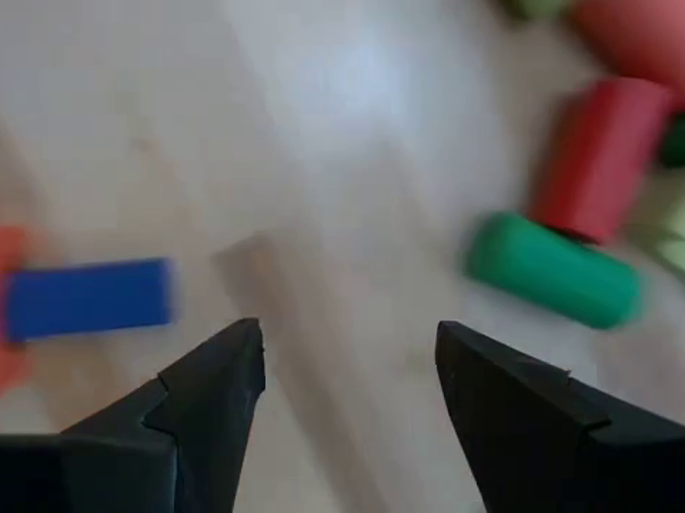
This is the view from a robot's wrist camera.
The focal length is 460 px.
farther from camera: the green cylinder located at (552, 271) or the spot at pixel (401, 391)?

spot at pixel (401, 391)

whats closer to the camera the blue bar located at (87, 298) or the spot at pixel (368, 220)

blue bar located at (87, 298)

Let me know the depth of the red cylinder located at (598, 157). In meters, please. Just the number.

0.176

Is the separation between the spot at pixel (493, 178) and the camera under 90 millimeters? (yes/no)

No

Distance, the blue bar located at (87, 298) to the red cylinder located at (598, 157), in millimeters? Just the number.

193

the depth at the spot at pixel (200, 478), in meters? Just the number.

0.069

